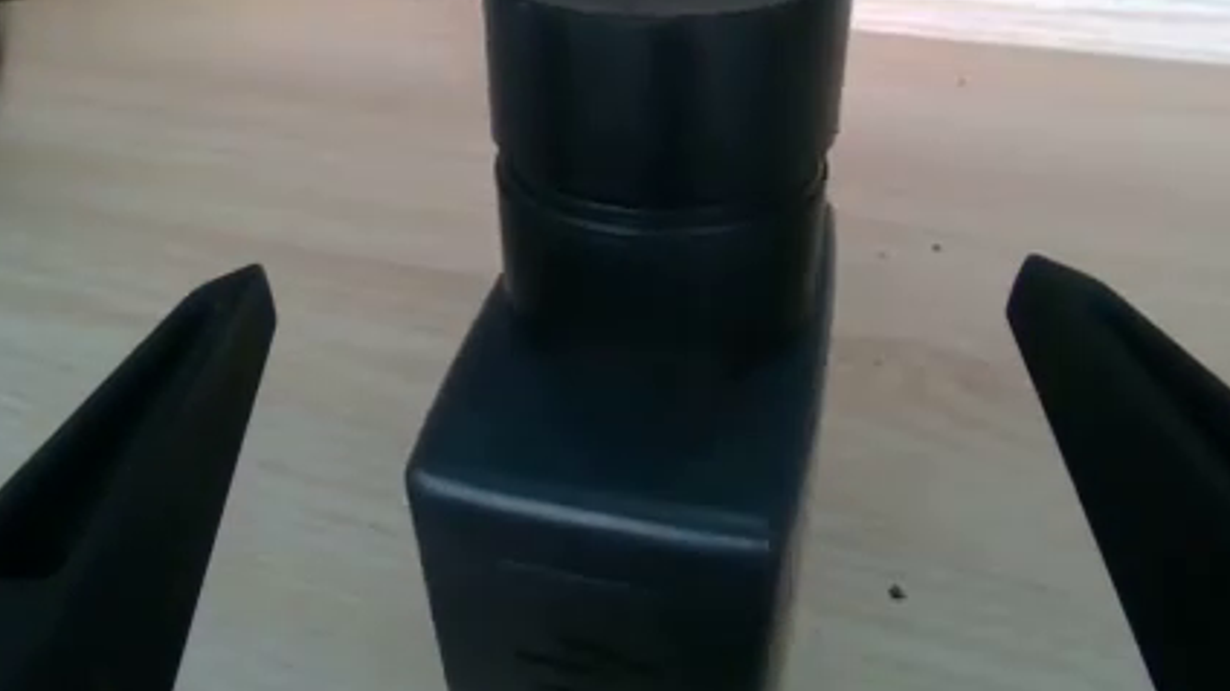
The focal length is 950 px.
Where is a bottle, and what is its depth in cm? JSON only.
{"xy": [613, 460], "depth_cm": 8.0}
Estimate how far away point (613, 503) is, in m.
0.077
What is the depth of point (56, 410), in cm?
24.3
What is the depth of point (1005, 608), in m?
0.184
